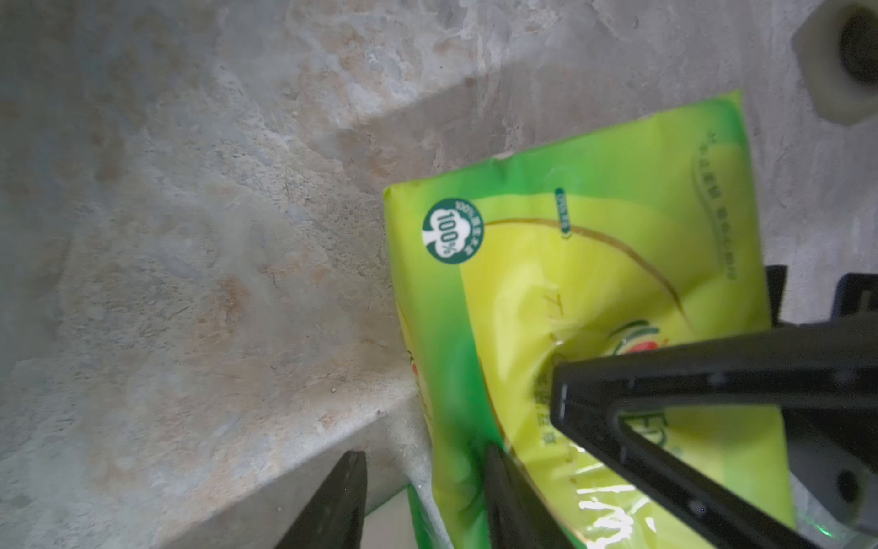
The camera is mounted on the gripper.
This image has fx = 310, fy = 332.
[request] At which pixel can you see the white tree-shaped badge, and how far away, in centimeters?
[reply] (451, 229), 8.9 centimetres
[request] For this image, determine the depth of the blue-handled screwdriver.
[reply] blue-handled screwdriver not found
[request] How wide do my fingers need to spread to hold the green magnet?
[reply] not in frame
